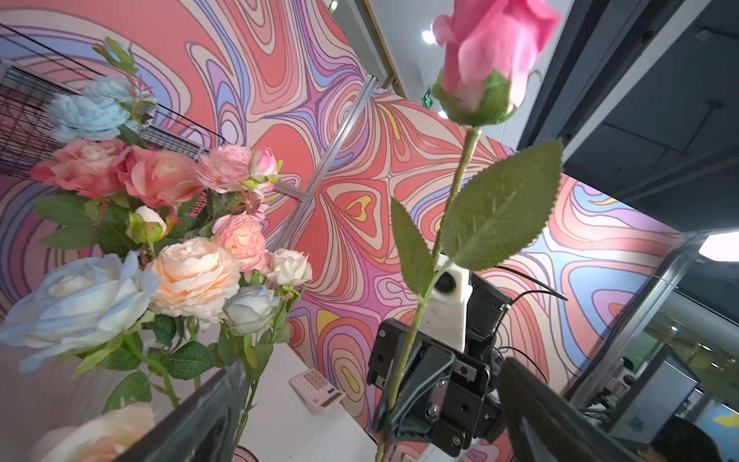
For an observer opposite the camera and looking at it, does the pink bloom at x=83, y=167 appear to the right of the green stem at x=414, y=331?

yes

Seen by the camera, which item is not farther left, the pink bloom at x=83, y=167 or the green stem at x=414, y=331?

the green stem

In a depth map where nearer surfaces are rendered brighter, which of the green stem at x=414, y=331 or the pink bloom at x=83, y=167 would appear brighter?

the green stem

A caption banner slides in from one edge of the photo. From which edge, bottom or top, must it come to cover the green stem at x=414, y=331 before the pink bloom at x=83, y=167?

bottom

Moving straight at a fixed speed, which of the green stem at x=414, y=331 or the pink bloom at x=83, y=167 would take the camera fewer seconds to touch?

the green stem

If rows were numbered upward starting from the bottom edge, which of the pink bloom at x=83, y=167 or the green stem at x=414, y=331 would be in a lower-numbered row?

the green stem

